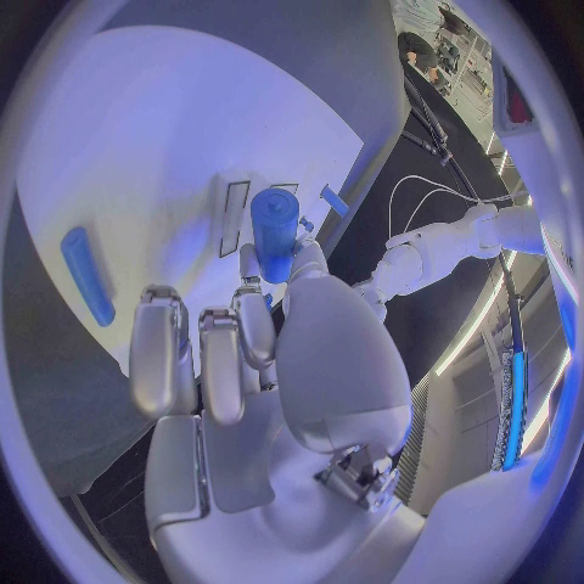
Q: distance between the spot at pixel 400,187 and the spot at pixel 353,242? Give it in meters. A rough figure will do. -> around 0.28 m
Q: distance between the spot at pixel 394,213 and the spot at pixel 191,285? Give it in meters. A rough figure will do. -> around 0.70 m
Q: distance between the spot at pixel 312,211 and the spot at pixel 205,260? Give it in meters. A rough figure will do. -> around 0.18 m
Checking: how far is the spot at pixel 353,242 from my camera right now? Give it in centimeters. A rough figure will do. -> around 69 cm
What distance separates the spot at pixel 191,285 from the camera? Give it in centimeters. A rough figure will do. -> around 14 cm
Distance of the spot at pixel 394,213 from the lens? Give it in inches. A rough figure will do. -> around 21 in
